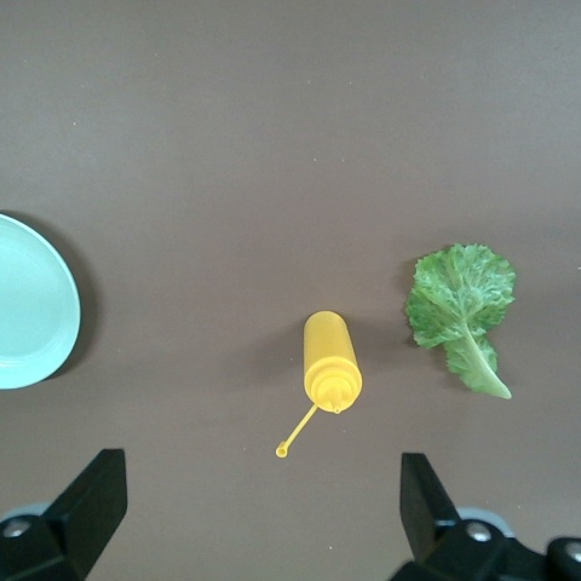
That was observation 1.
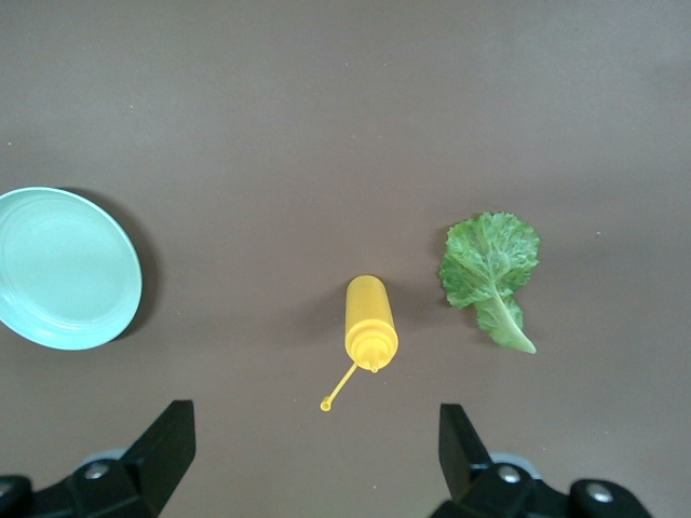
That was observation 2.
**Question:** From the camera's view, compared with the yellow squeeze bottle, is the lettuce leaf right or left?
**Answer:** Right

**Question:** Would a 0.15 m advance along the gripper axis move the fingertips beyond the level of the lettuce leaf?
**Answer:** No

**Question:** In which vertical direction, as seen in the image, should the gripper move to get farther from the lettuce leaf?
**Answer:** Down

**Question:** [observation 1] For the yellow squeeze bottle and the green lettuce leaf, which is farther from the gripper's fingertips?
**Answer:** The green lettuce leaf

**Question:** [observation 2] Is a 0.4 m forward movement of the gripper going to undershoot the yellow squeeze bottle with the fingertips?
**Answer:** No

